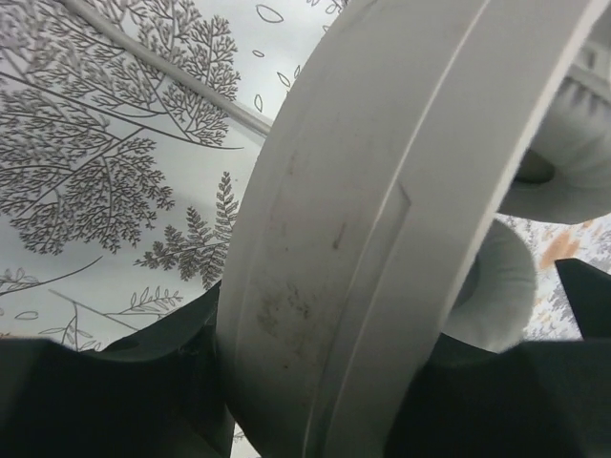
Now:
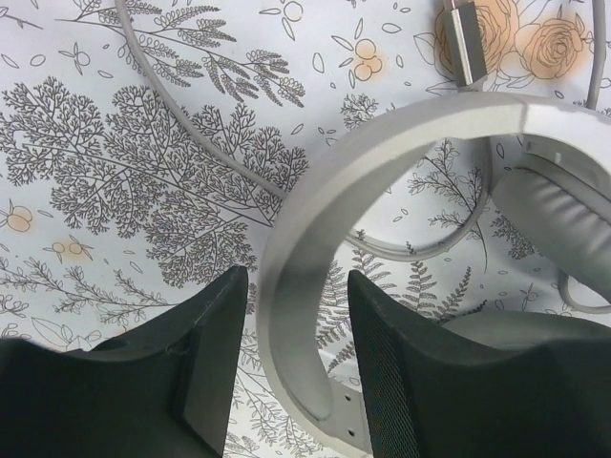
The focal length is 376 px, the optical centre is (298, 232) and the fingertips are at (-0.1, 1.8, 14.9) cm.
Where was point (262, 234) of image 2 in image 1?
[178, 154]
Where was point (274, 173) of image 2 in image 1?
[188, 57]
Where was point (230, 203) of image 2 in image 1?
[124, 109]
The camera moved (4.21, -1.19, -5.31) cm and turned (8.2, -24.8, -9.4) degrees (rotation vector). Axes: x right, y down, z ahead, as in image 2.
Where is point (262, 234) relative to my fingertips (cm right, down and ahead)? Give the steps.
Match in image 1: (178, 154)
Lens distortion: small
Corrected for the turn = (178, 154) rotated by (-8.2, 24.8, 9.4) degrees = (354, 207)
Parallax in x = 354 - 262 = 92 px
Pixels from centre = 354 - 298 = 56 px
Depth = (focal length * move right - pixels from centre * move ahead) / parallax = (376 * 4.21 - 56 * (-5.31)) / 92 = (1582.96 - (-297.36)) / 92 = 1880.32 / 92 = 20.4 cm
Right of the camera = (x - centre x) * depth / focal length = (262 - 298) * 20.4 / 376 = -2.0 cm
Down from the camera = (y - centre y) * depth / focal length = (234 - 232) * 20.4 / 376 = 0.1 cm
Offset = (right, down, depth) - fingertips = (-2.0, 0.1, 20.4) - (-0.1, 1.8, 14.9) = (-1.9, -1.7, 5.5) cm
Is that point where the fingertips would close? no
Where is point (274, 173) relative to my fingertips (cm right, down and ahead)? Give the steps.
Match in image 1: (188, 57)
Lens distortion: small
Corrected for the turn = (188, 57) rotated by (-8.2, 24.8, 9.4) degrees = (379, 120)
Parallax in x = 379 - 274 = 105 px
Pixels from centre = 379 - 298 = 81 px
Depth = (focal length * move right - pixels from centre * move ahead) / parallax = (376 * 4.21 - 81 * (-5.31)) / 105 = (1582.96 - (-430.11)) / 105 = 2013.07 / 105 = 19.2 cm
Right of the camera = (x - centre x) * depth / focal length = (274 - 298) * 19.2 / 376 = -1.2 cm
Down from the camera = (y - centre y) * depth / focal length = (173 - 232) * 19.2 / 376 = -3.0 cm
Offset = (right, down, depth) - fingertips = (-1.2, -3.0, 19.2) - (-0.1, 1.8, 14.9) = (-1.1, -4.8, 4.3) cm
Is that point where the fingertips would close? no
